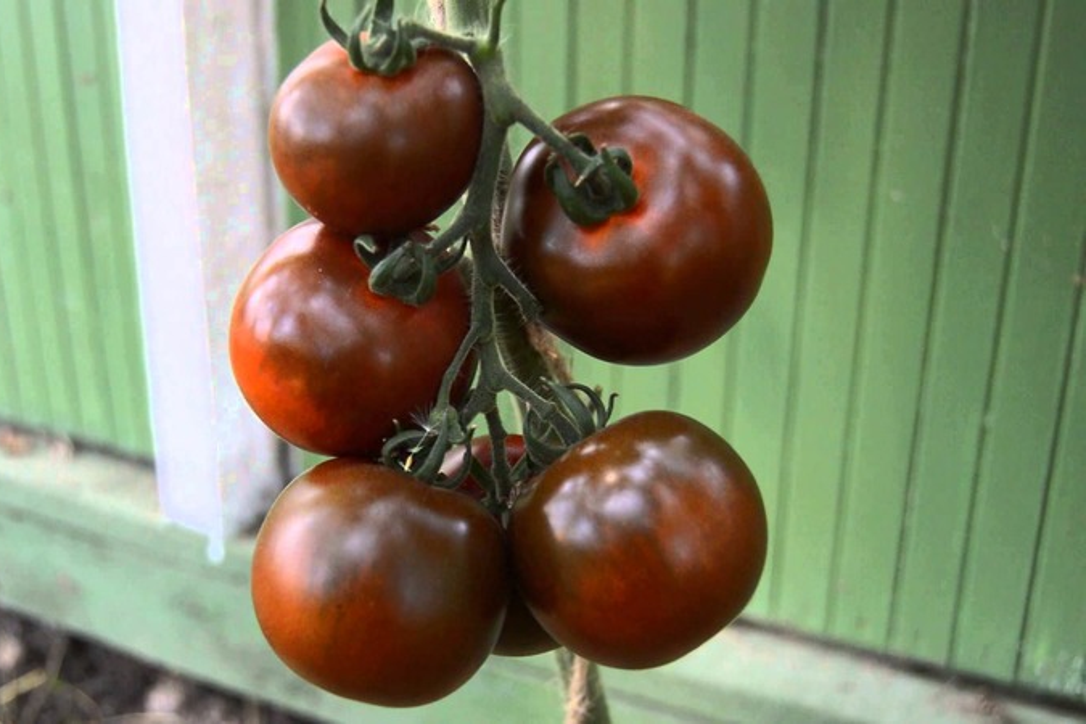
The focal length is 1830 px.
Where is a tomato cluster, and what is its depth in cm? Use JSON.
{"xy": [388, 367], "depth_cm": 45.0}
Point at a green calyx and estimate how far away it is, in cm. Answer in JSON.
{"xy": [406, 267], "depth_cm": 44.1}
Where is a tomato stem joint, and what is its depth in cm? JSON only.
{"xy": [594, 184], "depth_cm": 43.4}
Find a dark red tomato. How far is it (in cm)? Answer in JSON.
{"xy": [650, 242], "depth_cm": 43.9}
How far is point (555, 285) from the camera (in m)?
0.447
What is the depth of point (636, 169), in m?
0.443
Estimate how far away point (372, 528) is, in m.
0.448
